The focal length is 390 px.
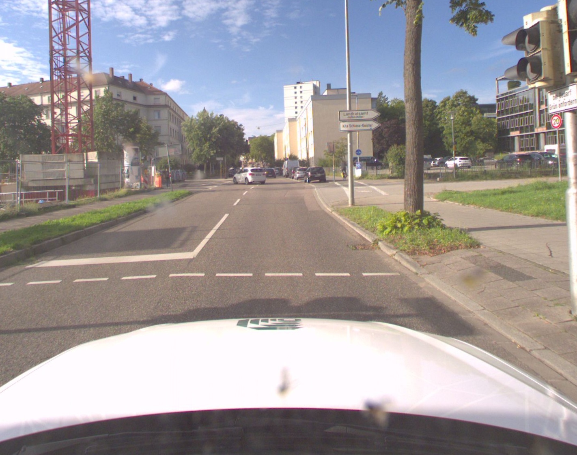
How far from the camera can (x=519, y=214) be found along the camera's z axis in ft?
32.7

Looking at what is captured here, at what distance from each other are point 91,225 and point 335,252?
740cm

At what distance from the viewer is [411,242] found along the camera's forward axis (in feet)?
23.0

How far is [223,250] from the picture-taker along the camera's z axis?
297 inches

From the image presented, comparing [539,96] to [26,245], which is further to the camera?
[539,96]

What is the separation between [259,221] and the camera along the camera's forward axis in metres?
11.5

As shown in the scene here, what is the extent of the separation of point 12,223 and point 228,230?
720 cm

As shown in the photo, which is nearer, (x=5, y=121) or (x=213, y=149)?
(x=5, y=121)

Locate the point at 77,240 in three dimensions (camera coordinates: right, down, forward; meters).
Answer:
(-5.29, 0.32, 9.67)

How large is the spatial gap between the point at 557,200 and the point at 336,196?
870cm

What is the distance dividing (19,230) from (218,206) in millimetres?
7619

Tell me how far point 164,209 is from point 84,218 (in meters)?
4.86

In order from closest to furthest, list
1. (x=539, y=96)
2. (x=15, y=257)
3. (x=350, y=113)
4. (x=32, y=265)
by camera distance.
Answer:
(x=32, y=265) < (x=15, y=257) < (x=350, y=113) < (x=539, y=96)

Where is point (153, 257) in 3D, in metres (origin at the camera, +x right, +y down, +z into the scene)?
(-2.47, 0.52, 7.17)

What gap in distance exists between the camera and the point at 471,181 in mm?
26284

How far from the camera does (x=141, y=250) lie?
791cm

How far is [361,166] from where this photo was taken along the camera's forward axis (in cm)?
3677

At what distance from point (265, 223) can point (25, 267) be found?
5.76m

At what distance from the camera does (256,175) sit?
114 feet

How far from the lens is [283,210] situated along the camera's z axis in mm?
14162

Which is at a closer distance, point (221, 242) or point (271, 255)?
point (271, 255)

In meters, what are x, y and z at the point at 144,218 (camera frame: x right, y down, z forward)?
(-5.10, -0.34, 13.67)

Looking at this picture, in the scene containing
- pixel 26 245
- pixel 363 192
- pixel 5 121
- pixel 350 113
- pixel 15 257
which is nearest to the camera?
pixel 15 257
